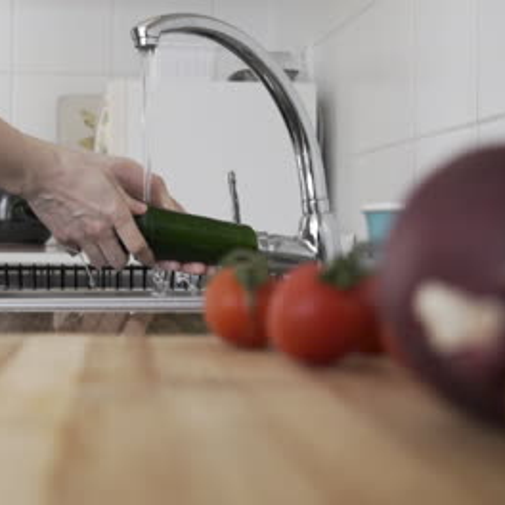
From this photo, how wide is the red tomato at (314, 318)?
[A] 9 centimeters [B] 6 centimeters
[B] 6 centimeters
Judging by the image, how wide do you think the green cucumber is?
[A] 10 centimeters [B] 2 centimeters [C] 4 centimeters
[C] 4 centimeters
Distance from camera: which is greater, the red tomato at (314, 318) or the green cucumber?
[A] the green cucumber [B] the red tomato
[A] the green cucumber
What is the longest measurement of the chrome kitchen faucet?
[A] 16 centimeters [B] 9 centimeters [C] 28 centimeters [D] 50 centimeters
[C] 28 centimeters
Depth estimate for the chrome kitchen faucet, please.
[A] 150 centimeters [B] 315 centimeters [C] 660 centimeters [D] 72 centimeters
[A] 150 centimeters
